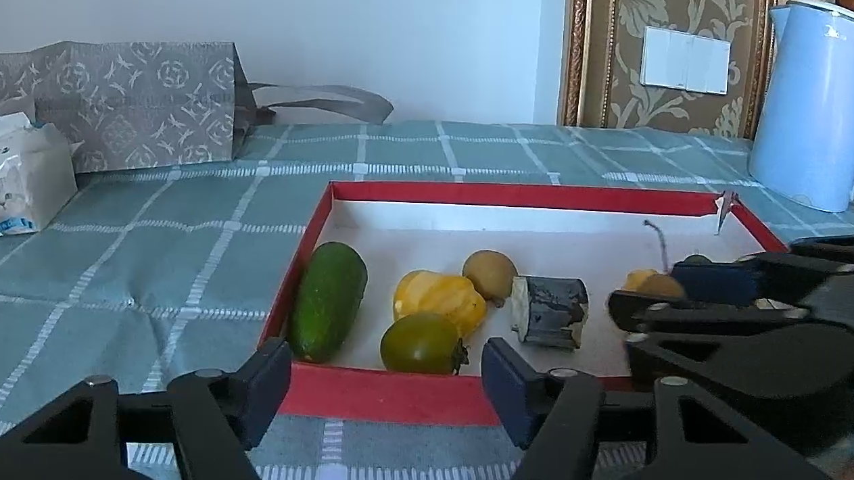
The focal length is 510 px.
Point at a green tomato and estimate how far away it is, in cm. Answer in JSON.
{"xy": [420, 343], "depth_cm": 20.7}
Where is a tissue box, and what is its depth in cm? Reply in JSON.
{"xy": [11, 184], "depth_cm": 32.3}
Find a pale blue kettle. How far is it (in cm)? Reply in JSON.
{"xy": [811, 153], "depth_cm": 41.2}
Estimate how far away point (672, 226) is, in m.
0.347
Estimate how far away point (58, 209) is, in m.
0.382
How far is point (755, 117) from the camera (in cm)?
69.1
